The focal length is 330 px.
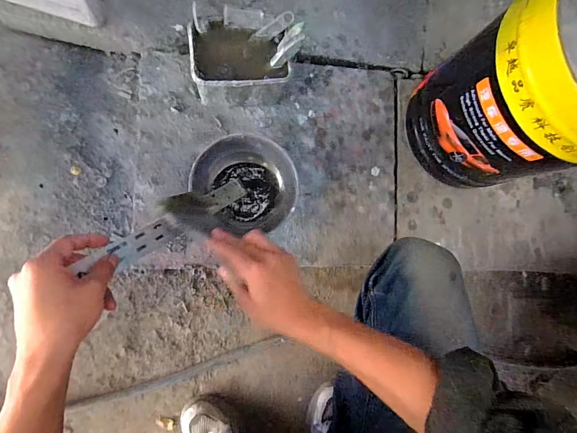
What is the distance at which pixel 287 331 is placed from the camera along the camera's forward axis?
0.356m

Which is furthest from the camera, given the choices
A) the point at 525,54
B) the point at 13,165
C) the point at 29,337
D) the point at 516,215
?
the point at 516,215

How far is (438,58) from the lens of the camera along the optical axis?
68.0 cm

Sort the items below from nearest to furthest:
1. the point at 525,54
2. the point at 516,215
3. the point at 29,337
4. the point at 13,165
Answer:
the point at 29,337 < the point at 525,54 < the point at 13,165 < the point at 516,215

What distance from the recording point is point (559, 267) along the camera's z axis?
28.42 inches

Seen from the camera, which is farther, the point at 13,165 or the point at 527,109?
the point at 13,165

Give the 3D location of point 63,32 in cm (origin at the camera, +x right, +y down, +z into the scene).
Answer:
(-38.4, -31.5, 56.5)

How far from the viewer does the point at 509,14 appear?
412mm

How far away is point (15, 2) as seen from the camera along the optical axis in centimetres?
51.4

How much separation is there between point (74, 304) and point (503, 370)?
0.833 meters

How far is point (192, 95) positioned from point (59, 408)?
1.617 feet

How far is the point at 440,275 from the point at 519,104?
23.6cm

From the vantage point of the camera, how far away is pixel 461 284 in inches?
18.17

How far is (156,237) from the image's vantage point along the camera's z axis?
0.429m

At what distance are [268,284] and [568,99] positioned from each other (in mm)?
385

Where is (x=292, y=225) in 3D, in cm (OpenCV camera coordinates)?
(0.7, 1.6, 61.4)

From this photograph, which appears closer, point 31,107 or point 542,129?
point 542,129

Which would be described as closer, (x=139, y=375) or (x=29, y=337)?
(x=29, y=337)

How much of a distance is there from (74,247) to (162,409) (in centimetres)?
44.6

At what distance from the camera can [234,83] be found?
1.665 ft

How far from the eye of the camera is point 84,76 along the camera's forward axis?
0.621 m

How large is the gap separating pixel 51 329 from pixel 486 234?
73.5 centimetres

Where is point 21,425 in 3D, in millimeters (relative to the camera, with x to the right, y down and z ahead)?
(-204, 160, 253)
